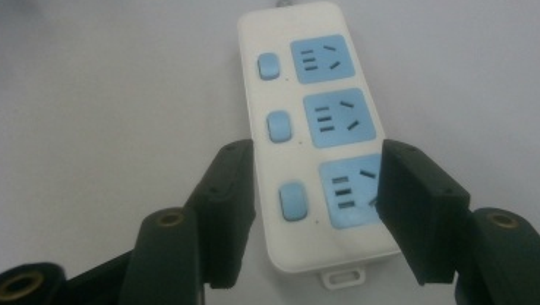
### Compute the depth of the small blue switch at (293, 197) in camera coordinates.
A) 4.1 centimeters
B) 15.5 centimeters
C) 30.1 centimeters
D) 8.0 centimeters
B

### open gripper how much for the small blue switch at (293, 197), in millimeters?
12 millimeters

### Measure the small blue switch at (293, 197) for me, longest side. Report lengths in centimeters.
1.8 centimeters

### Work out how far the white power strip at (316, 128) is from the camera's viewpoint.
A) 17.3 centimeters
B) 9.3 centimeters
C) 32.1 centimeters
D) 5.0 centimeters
A

